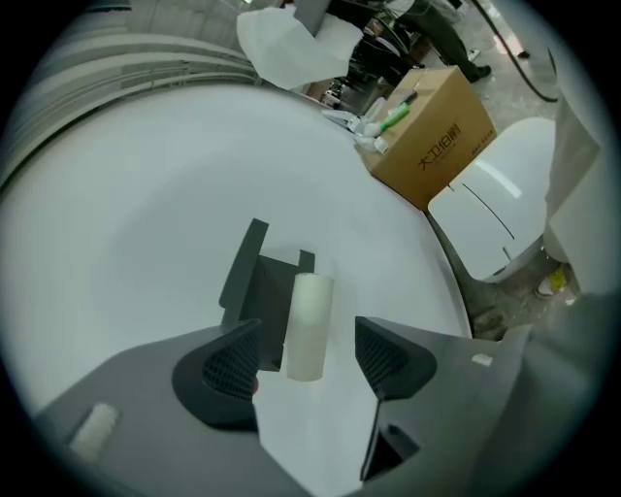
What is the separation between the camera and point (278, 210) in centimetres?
30.4

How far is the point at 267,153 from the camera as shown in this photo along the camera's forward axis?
0.421m

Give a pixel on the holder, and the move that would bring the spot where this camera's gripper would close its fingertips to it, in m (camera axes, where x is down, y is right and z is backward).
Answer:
(255, 290), offset (0.011, -0.088, -0.087)

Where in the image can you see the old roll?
(309, 319)

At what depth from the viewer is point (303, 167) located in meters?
0.461

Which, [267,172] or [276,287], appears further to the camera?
[267,172]

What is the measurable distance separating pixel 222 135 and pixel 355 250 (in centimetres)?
57.7

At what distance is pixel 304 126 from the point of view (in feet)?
2.637

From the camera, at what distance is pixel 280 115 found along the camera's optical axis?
794mm

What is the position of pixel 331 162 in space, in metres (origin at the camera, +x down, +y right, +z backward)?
(-0.377, 0.089, -0.603)

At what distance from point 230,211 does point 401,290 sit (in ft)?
1.416

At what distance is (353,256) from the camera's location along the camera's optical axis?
0.325m

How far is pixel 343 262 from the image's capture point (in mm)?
300

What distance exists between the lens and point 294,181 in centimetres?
39.1

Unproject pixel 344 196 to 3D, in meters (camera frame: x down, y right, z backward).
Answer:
(-0.167, 0.112, -0.470)

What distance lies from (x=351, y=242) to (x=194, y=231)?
1.071 ft

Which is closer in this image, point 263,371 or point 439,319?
point 263,371

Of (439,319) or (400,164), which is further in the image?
(400,164)

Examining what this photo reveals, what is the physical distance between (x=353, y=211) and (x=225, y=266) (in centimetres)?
38.2
